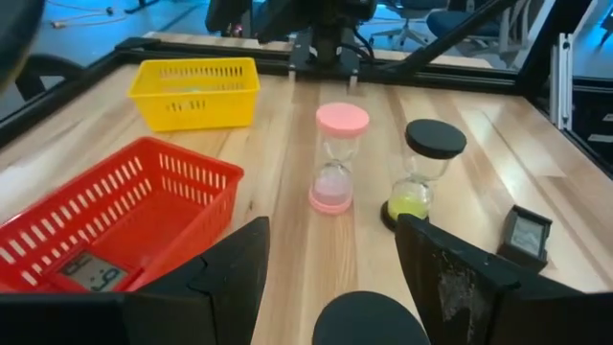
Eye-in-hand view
I'm trying to tell which is farther from the camera, the black cap at (369, 321) or the pink timer at (337, 157). The pink timer.
Roughly how far is the spot at (565, 41) from the black cap at (369, 321) in the actual scene? Roughly is fine. Say it as you would aloud. Fifty-eight centimetres.
Is the yellow-sand timer at (420, 172) more than 40 centimetres from where the picture was taken? True or false? False.
how far away is the spot at (505, 45) from the camera in this shot
Roughly is fine. Say it as you would aloud. Two hundred thirteen centimetres.
Camera distance of the spot at (262, 181)? Roughly is fine. Say it as you would aloud. Thirty-four centimetres.
